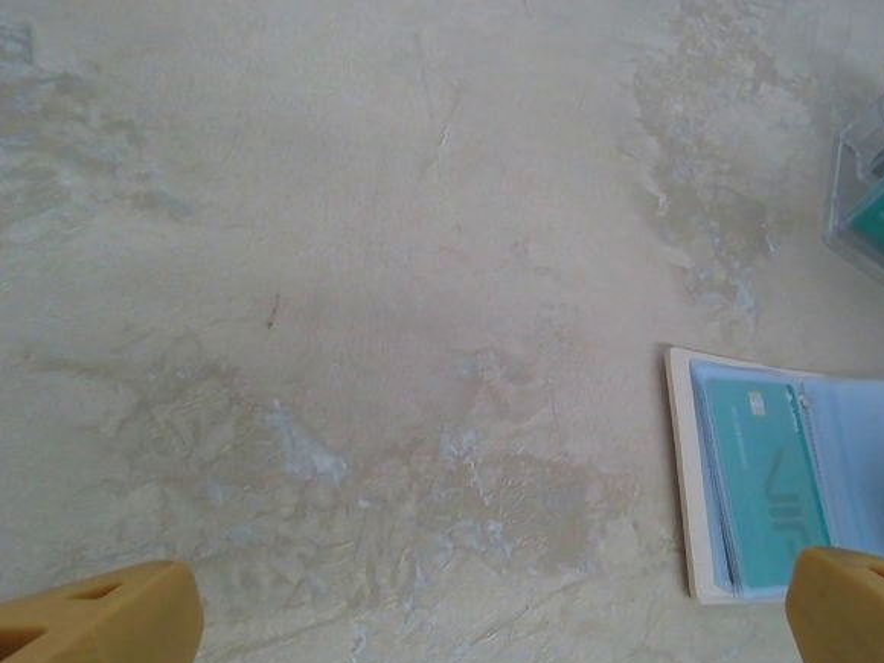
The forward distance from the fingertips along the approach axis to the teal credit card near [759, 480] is 13.2 centimeters.
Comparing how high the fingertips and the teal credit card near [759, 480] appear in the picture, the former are lower.
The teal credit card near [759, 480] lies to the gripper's right.
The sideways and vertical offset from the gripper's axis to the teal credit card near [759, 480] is 11.4 centimeters to the right and 8.1 centimeters down.
